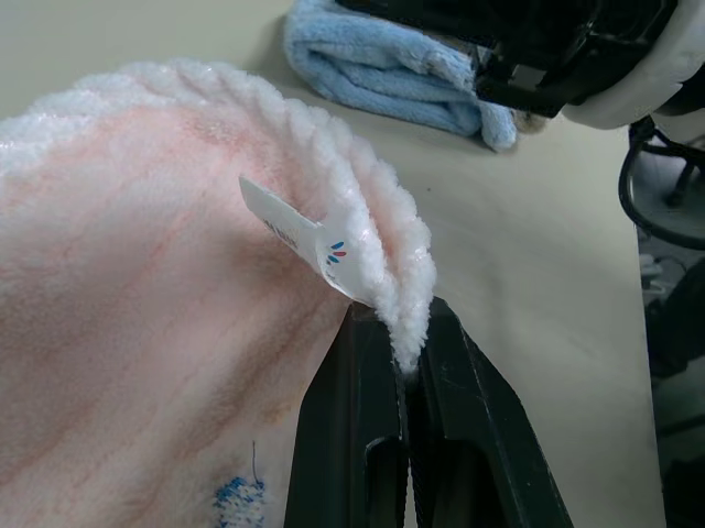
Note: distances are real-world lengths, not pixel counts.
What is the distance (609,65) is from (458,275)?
13.0cm

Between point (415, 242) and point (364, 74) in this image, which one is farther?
point (364, 74)

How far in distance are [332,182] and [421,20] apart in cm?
5.6

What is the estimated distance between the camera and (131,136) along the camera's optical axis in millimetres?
107

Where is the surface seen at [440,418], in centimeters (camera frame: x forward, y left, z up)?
(6.0, -1.2, -2.1)

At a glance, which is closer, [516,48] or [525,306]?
[516,48]

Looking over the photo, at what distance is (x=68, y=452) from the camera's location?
93mm

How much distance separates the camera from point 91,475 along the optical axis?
9.2cm

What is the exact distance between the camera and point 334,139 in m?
0.09

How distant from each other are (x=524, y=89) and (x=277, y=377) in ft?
0.35

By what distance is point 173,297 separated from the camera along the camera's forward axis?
0.360 feet

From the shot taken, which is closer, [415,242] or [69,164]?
[415,242]

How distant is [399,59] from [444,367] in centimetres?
25.8

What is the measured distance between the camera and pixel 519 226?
10.52 inches

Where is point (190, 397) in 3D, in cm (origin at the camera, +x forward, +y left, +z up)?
(10.1, 3.8, -3.1)

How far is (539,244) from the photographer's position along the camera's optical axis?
0.26 m

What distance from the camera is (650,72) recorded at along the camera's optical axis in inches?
4.38

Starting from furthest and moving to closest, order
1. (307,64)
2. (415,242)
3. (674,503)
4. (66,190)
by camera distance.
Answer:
(307,64)
(674,503)
(66,190)
(415,242)

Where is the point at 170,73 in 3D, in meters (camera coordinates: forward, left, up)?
(0.103, 0.044, 0.047)

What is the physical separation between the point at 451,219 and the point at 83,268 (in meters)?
0.20

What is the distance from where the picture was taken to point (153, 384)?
0.10m

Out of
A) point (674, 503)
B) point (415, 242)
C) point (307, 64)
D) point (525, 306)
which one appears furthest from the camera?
point (307, 64)
